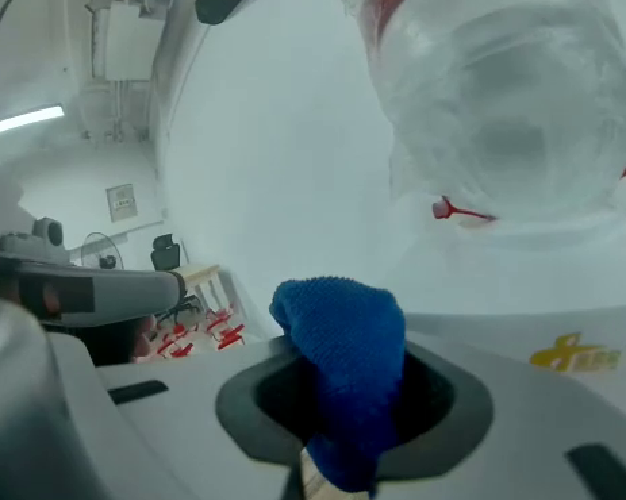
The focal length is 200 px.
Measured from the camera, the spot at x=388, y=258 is 40.9 cm away.
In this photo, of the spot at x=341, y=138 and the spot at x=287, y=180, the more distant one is the spot at x=287, y=180.
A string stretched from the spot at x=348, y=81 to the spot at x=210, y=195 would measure 103.2 cm.
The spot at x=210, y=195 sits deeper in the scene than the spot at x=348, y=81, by 79.7 cm.
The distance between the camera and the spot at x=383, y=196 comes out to 37.0 cm.
